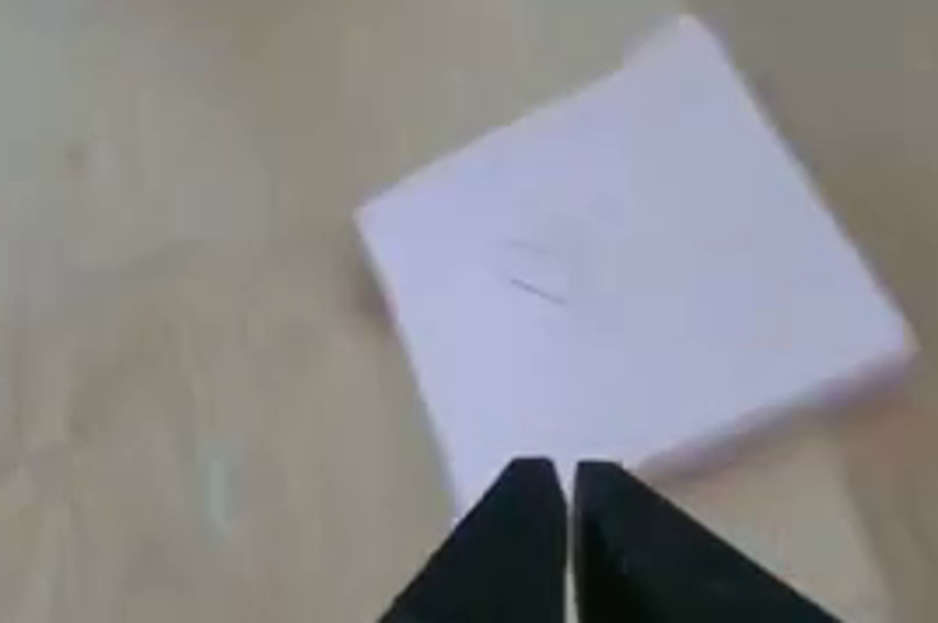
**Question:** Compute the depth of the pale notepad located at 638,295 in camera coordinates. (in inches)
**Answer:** About 7.5 inches

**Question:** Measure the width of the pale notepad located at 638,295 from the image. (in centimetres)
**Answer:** About 7.4 centimetres

